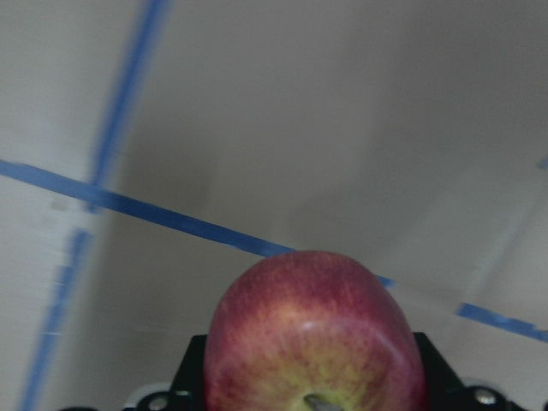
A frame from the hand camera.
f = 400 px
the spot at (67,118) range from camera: 0.20 m
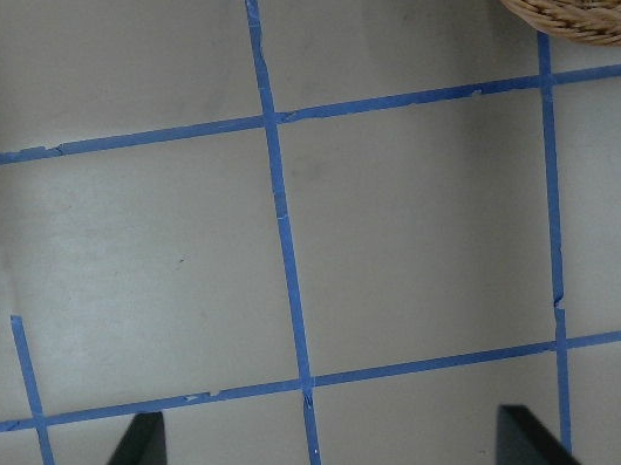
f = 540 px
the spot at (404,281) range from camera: 0.49 m
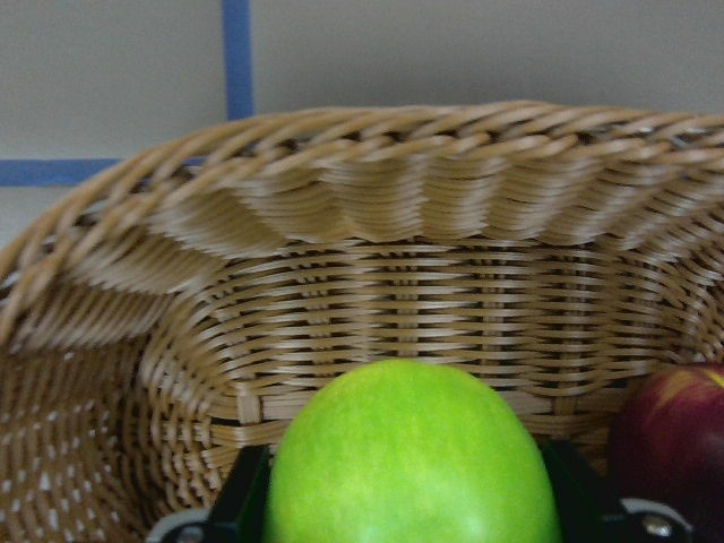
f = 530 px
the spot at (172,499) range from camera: 0.21 m
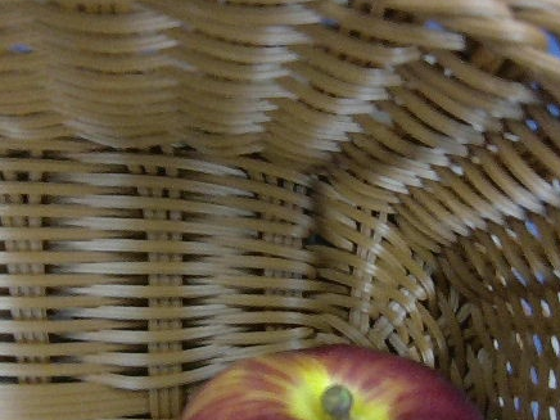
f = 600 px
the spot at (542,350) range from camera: 0.15 m
